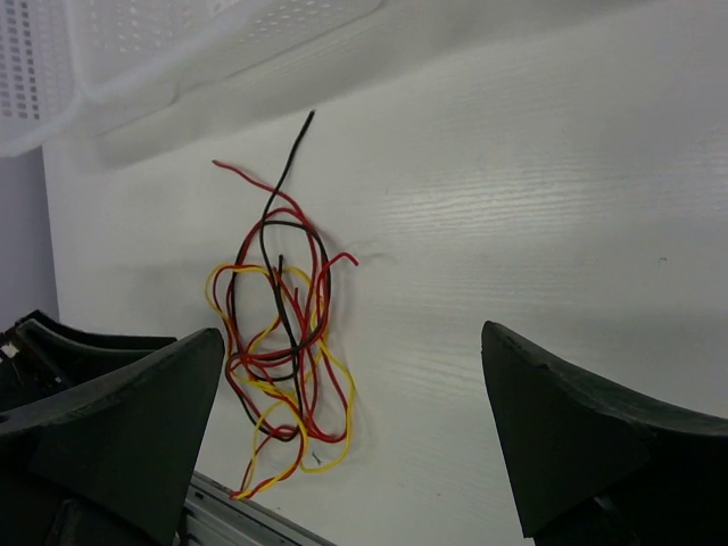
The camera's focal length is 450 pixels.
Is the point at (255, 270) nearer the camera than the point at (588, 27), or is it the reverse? the point at (588, 27)
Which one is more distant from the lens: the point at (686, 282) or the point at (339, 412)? the point at (339, 412)
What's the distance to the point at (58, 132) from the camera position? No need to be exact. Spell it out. three hundred ninety-four millimetres
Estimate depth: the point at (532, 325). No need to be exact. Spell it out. two hundred fifty-one millimetres
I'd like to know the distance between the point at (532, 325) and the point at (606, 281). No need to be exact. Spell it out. forty-six millimetres
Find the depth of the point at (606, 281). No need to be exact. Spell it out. two hundred twenty-six millimetres
